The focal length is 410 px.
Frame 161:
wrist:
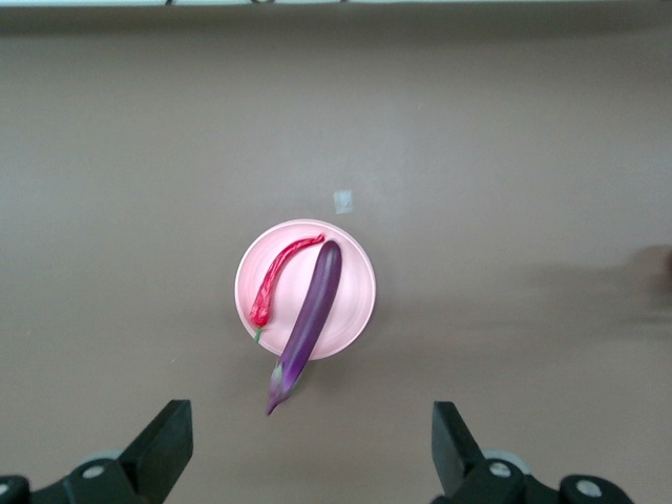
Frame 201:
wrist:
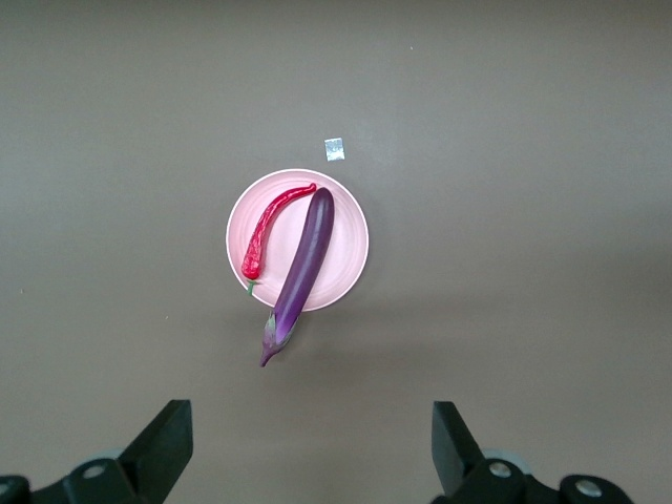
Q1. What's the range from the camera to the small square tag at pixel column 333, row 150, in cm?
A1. 57.5 centimeters

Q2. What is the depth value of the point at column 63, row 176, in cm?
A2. 59.1 centimeters

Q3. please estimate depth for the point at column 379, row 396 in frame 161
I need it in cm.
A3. 60.9 centimeters

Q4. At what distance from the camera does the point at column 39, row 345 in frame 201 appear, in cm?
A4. 61.8 centimeters

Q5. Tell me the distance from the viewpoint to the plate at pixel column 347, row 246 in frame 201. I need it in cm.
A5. 57.5 centimeters

